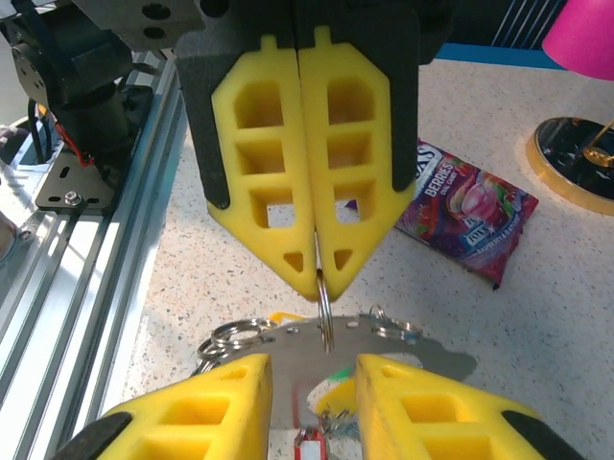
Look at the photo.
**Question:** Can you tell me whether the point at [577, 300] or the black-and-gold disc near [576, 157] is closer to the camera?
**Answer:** The point at [577, 300]

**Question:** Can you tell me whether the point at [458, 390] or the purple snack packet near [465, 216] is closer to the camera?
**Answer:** The point at [458, 390]

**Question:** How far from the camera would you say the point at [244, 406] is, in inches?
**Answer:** Around 2.6 inches

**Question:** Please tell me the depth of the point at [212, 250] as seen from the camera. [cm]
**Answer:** Around 34.6 centimetres

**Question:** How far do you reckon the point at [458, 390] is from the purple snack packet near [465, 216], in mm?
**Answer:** Around 322 millimetres

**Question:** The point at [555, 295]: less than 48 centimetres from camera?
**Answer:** Yes

